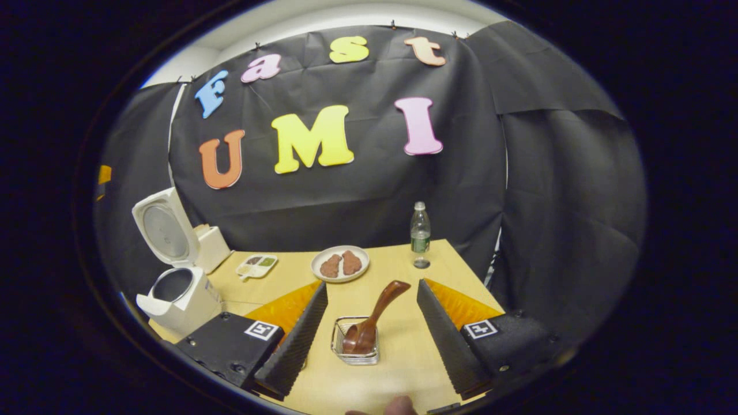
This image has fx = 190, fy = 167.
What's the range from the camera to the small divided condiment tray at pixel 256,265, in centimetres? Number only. 58.5
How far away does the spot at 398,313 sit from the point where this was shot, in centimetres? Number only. 36.8
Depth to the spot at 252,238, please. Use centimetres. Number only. 75.6
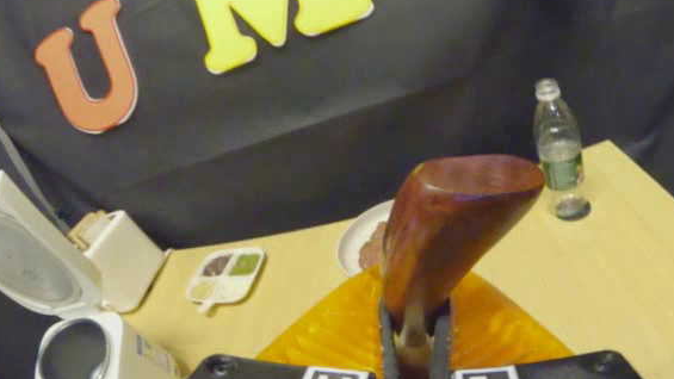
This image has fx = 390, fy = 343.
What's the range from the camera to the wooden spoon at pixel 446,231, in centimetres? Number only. 8.1
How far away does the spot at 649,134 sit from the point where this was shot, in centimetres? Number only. 65.5
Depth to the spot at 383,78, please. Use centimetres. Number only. 66.5
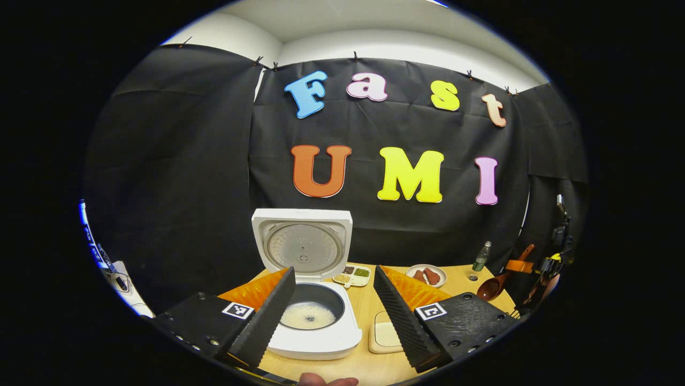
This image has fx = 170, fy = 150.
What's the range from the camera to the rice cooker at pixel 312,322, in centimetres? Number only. 33.5
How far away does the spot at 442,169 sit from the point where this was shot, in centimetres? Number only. 74.1
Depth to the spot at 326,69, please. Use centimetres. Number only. 77.0
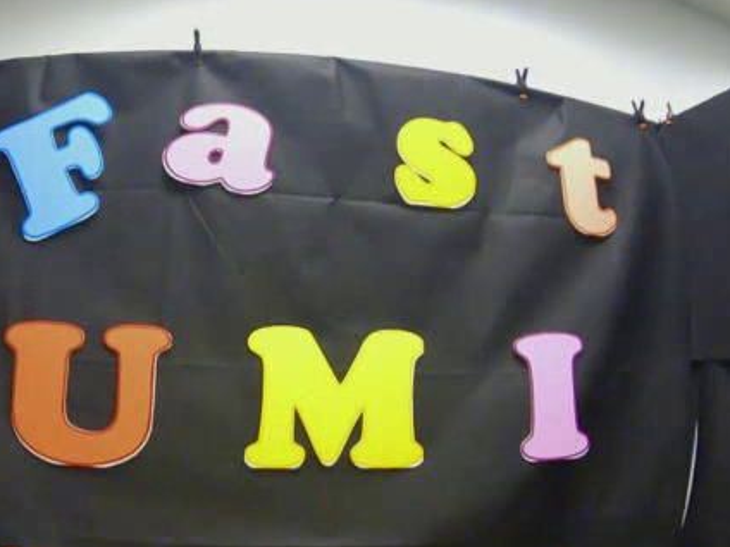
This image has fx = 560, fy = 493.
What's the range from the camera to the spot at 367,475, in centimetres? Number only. 93.3
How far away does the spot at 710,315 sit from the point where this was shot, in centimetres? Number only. 105.9
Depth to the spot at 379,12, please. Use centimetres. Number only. 138.6
